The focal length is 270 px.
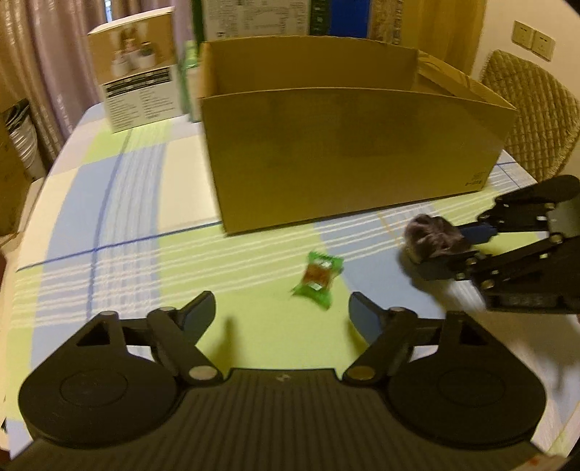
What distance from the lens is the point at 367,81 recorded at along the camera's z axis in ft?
1.186

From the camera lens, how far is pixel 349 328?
7.35 inches

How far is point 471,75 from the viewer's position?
0.738 meters

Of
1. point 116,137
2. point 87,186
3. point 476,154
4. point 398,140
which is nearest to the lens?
point 398,140

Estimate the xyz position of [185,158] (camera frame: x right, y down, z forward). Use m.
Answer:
(-0.125, -0.092, 0.321)

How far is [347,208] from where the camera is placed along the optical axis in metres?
0.253

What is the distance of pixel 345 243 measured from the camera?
0.790 feet

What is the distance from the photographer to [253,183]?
0.203 meters

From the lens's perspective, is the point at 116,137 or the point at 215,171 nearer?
the point at 215,171

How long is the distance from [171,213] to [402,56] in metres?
0.405

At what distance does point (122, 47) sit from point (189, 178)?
0.798 ft

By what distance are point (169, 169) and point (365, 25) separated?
39.9 cm

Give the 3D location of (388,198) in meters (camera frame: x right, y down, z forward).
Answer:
(0.106, -0.032, 0.257)

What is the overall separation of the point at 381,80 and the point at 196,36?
28.6 centimetres

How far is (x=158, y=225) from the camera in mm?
249

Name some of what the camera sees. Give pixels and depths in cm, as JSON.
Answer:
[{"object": "worktop", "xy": [108, 202], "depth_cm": 26.8}, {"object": "small green-wrapped candy", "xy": [319, 279], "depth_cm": 20.2}, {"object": "open cardboard box", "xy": [347, 152], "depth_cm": 20.0}]

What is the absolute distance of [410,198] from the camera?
268 mm

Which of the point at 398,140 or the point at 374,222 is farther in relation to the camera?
the point at 374,222
